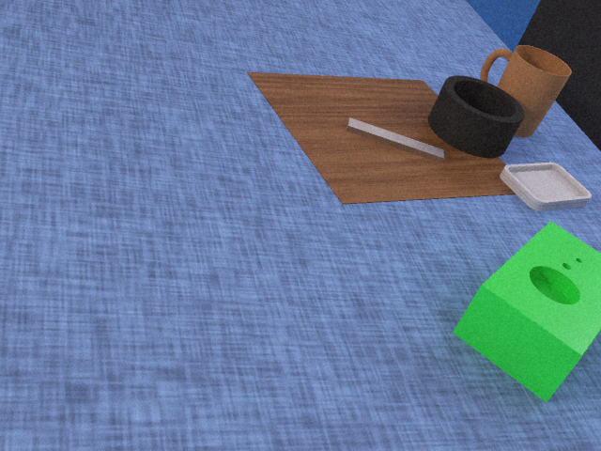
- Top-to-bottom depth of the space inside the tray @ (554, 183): 0.3 in
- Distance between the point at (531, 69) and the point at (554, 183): 5.4 in
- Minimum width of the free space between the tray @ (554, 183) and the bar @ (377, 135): 2.7 in
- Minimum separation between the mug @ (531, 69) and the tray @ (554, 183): 2.7 in
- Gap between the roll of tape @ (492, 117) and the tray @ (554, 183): 1.1 in
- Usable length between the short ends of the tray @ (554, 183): 3.3 in
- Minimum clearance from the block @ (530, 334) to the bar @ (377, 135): 6.1 in
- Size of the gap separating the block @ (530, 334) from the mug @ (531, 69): 10.3 in
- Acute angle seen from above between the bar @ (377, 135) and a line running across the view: 8 deg
